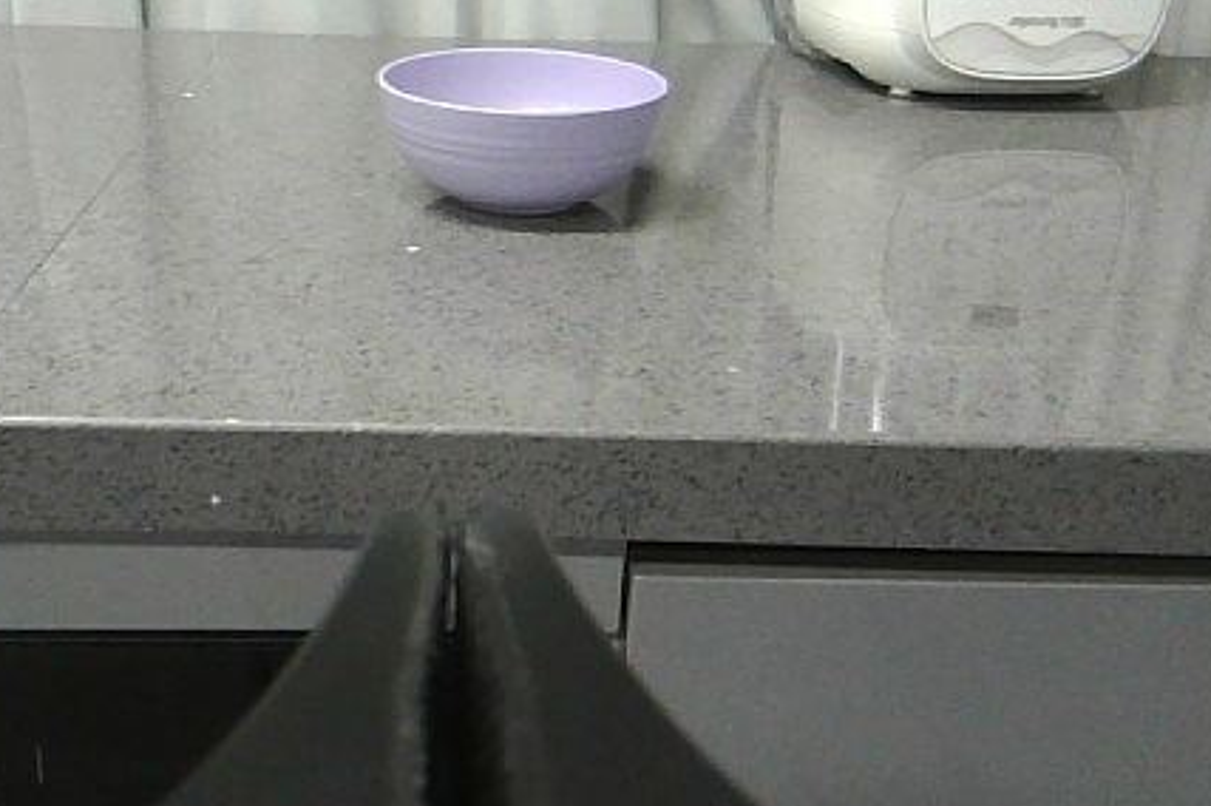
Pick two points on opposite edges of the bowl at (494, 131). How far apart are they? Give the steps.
Actual span: about 11.5 cm
Opposite edges: (392, 131), (650, 131)
Span in the image = 650 - 392 = 258 px
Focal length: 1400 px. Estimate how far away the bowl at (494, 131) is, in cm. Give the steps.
Distance = focal length * actual span / span in the image = 1400 * 11.5 / 258 = 62.4 cm
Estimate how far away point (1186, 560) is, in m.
0.479
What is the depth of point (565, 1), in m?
1.050
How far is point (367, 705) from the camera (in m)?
0.085
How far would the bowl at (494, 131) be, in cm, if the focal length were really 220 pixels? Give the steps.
Distance = focal length * actual span / span in the image = 220 * 11.5 / 258 = 9.8 cm
